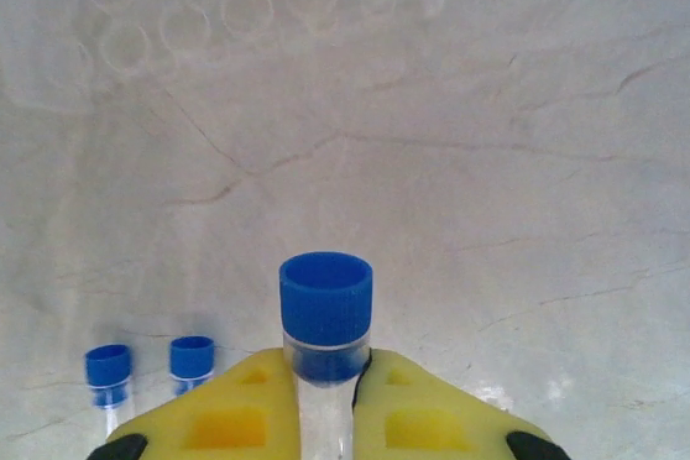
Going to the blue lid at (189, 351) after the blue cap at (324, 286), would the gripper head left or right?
left
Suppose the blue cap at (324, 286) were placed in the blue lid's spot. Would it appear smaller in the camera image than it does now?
yes
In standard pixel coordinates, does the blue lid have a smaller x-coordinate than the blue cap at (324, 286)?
yes
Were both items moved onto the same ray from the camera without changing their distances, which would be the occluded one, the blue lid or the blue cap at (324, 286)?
the blue lid
